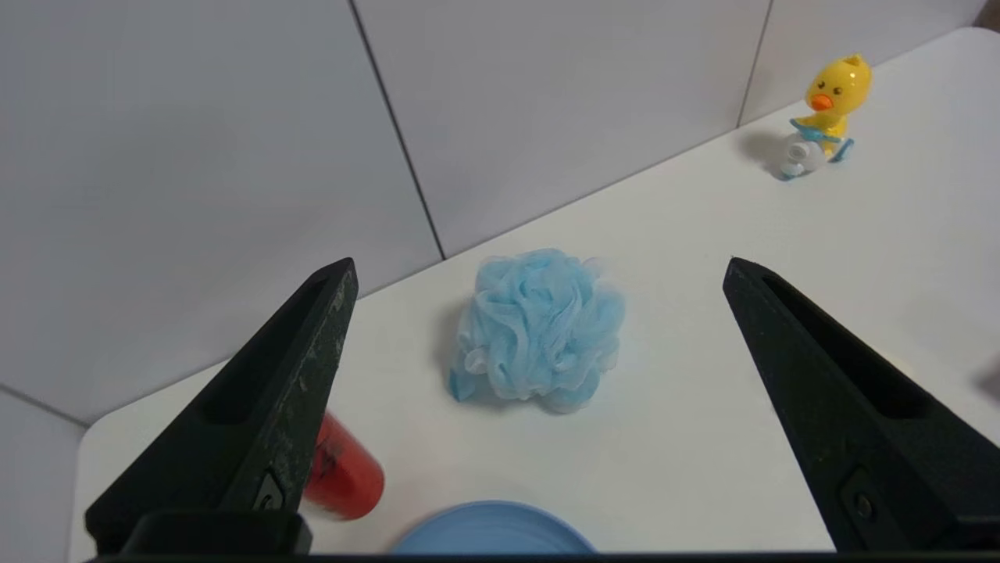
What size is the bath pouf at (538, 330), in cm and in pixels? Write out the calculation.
True span ≈ 13.3 cm
Endpoints: (460, 317), (620, 344)
Span in the image = sqrt((620 - 460)^2 + (344 - 317)^2) = 162 px
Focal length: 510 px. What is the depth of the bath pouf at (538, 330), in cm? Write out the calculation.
Distance = focal length * true span / span in the image = 510 * 13.3 / 162 = 41.9 cm
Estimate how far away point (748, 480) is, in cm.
38.7
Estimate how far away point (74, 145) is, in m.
0.348
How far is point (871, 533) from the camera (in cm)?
7.7
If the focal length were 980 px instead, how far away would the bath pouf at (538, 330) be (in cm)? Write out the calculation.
Distance = focal length * true span / span in the image = 980 * 13.3 / 162 = 80.5 cm
